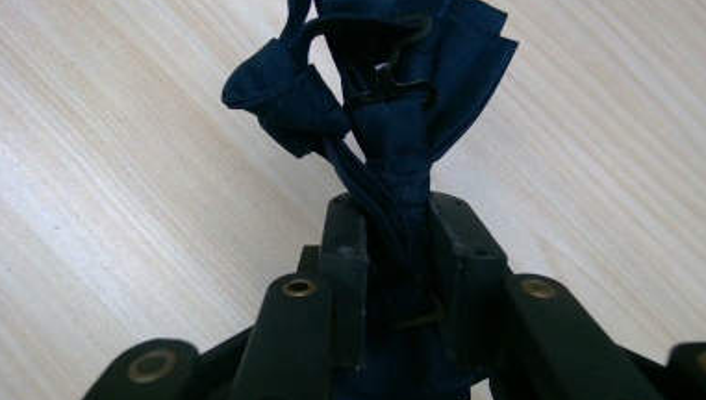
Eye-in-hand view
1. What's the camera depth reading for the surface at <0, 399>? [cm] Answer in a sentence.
The camera sees the surface at <0, 399> at a depth of 14.9 cm.
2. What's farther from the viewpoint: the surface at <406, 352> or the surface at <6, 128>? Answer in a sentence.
Of the surface at <406, 352> and the surface at <6, 128>, the more distant from the viewpoint is the surface at <6, 128>.
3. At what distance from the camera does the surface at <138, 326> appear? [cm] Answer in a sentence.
From the viewpoint of this photo, the surface at <138, 326> is 15.8 cm away.
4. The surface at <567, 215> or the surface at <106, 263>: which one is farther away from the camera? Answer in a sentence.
Out of the surface at <567, 215> and the surface at <106, 263>, the one further from the camera is the surface at <567, 215>.
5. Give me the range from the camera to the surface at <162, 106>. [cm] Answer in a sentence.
The estimated depth of the surface at <162, 106> from the camera is 17.3 cm.
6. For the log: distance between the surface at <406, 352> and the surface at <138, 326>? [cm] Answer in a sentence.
The Euclidean distance from the surface at <406, 352> to the surface at <138, 326> measures 12.0 cm.
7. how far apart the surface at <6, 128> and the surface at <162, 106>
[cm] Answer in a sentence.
The actual distance between the surface at <6, 128> and the surface at <162, 106> is close to 6.1 cm.
